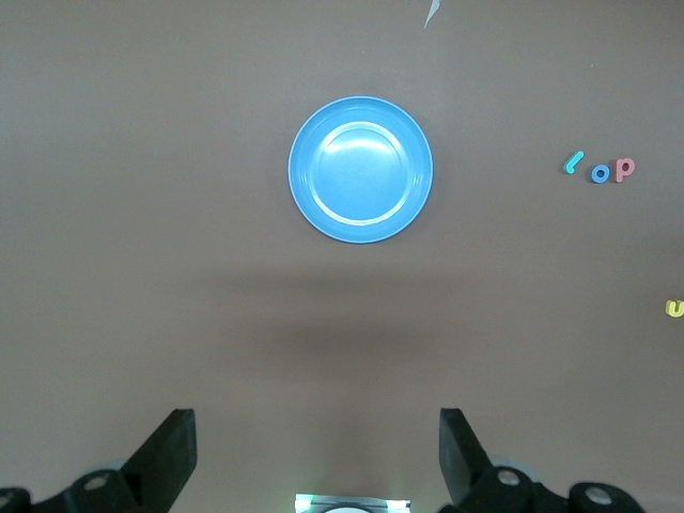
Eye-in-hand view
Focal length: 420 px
Give me the range from the camera to the point at <53, 118>. A rough figure will do.
Answer:
23 inches
Camera-to-point at <599, 177> range? A rough figure will do.
Answer:
23 inches
Estimate how far from the lens the point at <623, 155> is. A rough figure will do.
Answer:
23 inches
The point at <383, 444> — depth? A rough figure will do.
Answer:
26 inches
Can you estimate how far the point at <599, 177> is from the point at <383, 444>? A rough figure will do.
Answer:
20 inches
